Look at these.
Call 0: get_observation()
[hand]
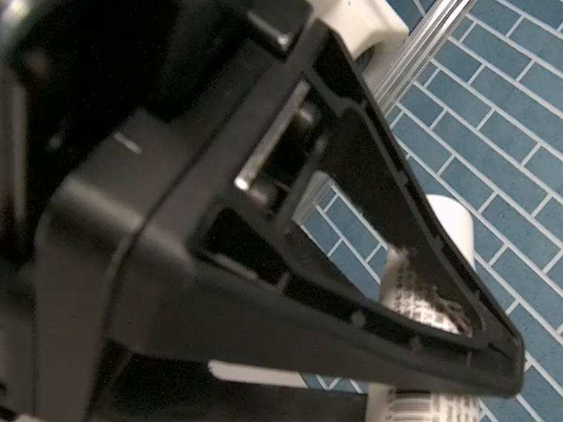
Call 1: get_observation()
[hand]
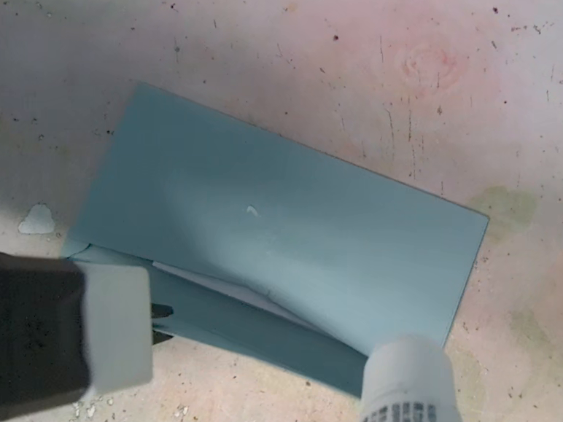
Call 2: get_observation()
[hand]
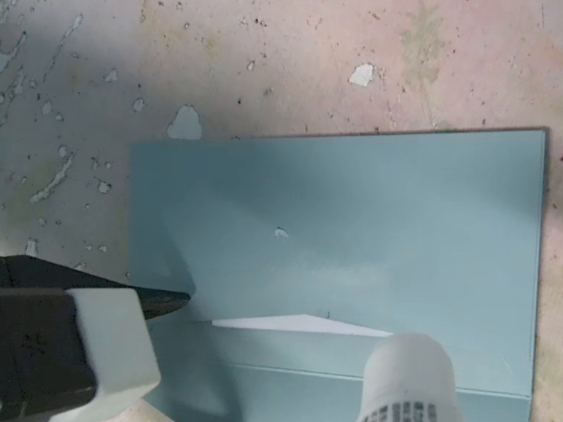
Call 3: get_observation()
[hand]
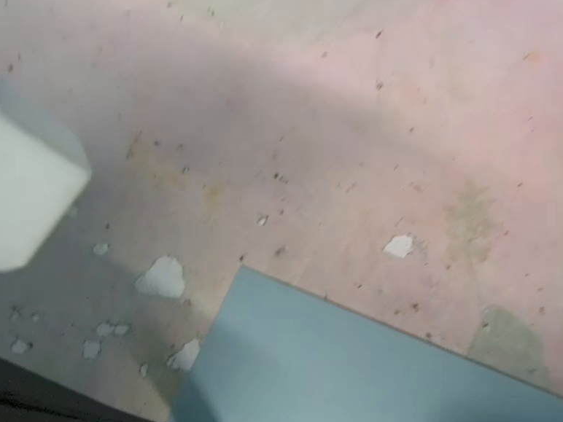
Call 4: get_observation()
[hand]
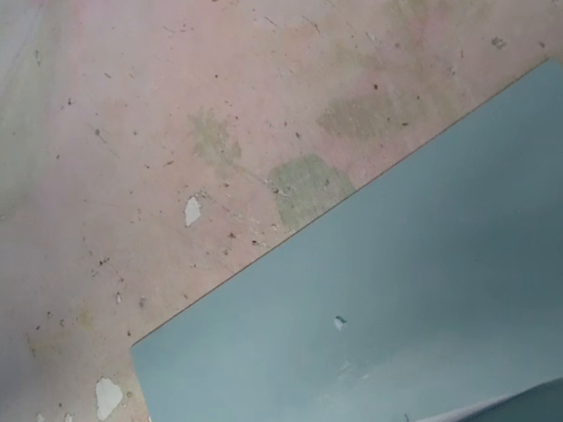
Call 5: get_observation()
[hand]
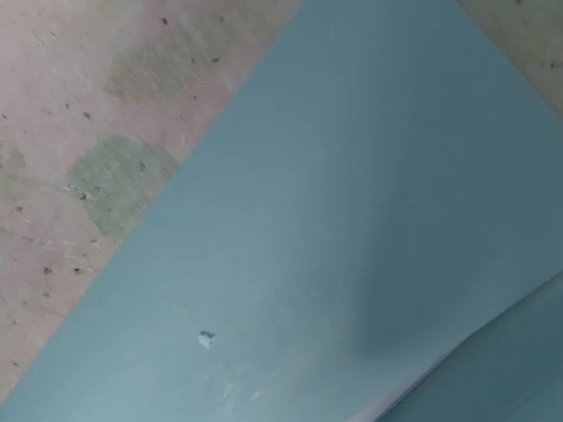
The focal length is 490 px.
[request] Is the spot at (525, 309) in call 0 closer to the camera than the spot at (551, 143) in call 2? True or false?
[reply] false
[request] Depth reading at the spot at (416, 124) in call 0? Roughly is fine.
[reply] 766 millimetres
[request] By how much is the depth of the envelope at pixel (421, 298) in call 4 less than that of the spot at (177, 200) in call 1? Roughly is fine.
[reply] 133 millimetres
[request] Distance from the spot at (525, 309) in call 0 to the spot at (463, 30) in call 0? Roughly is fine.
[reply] 430 millimetres
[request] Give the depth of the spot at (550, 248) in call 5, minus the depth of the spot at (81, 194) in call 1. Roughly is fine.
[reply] -219 millimetres
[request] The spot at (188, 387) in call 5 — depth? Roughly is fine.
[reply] 162 millimetres
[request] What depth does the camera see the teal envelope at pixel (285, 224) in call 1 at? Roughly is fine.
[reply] 286 millimetres
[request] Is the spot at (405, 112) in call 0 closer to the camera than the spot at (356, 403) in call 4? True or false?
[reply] false
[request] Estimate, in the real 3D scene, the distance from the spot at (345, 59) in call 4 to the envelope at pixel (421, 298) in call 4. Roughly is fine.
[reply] 94 millimetres
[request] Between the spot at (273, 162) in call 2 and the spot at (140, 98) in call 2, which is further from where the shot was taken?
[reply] the spot at (140, 98) in call 2
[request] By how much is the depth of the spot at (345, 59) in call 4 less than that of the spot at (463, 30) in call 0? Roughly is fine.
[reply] 561 millimetres
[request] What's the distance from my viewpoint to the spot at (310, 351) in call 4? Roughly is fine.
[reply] 198 millimetres
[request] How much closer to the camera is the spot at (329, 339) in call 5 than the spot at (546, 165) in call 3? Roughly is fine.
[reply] 57 millimetres
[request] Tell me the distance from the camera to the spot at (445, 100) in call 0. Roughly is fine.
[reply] 744 millimetres
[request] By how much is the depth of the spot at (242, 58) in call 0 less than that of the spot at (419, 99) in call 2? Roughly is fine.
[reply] 144 millimetres
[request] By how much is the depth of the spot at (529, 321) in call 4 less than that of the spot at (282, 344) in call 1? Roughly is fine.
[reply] 99 millimetres
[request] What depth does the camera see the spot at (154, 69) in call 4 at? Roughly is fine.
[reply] 267 millimetres
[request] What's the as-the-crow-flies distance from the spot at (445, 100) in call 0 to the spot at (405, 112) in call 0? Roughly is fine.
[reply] 69 millimetres
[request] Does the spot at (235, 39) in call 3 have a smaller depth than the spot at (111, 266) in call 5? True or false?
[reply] false
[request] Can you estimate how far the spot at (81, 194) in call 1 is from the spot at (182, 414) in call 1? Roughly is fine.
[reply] 135 millimetres
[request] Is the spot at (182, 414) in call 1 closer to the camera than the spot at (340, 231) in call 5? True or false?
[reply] false
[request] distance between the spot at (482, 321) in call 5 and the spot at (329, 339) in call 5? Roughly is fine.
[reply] 44 millimetres
